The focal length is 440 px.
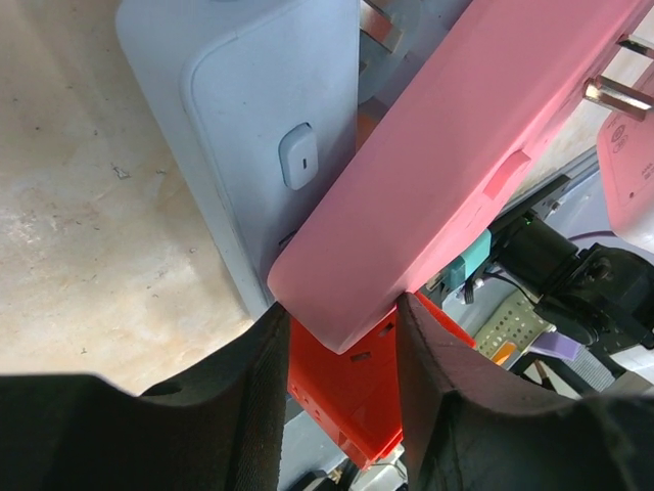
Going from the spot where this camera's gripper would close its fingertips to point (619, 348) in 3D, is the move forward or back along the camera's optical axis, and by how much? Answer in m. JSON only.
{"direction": "forward", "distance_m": 0.208}

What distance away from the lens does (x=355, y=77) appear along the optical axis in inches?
3.98

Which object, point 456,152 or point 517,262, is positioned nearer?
point 456,152

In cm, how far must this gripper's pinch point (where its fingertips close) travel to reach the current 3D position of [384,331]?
2.2

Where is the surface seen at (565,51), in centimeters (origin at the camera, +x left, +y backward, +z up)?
(-5.0, -8.9, 4.0)

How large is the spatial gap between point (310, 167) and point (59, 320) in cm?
9.7

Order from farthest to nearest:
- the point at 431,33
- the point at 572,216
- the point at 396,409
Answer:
the point at 572,216
the point at 396,409
the point at 431,33

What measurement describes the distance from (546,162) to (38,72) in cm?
40.5

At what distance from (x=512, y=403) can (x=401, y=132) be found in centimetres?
6.5

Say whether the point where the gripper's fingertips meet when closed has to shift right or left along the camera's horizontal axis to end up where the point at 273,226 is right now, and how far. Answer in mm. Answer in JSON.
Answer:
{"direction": "left", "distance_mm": 20}

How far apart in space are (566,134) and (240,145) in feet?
1.237

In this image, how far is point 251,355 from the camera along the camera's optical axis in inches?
3.60

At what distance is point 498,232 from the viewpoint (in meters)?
0.414

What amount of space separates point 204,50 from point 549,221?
0.574m

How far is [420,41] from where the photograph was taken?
0.129 m

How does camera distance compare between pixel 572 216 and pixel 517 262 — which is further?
pixel 572 216

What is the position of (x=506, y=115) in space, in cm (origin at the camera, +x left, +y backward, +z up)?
(-3.9, -9.4, 2.8)

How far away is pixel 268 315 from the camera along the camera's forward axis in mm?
122

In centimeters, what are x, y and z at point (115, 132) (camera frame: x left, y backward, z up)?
(5.3, -11.2, 2.8)

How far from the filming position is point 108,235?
13.2cm

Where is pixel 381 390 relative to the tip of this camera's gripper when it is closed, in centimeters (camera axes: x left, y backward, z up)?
(-1.3, -0.4, -3.1)

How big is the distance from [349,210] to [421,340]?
3.5 centimetres

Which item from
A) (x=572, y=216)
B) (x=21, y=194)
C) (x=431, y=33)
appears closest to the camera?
(x=21, y=194)

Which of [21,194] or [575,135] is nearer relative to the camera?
[21,194]

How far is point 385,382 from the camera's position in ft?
0.504

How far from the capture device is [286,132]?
0.321 ft

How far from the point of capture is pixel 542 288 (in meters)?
0.405
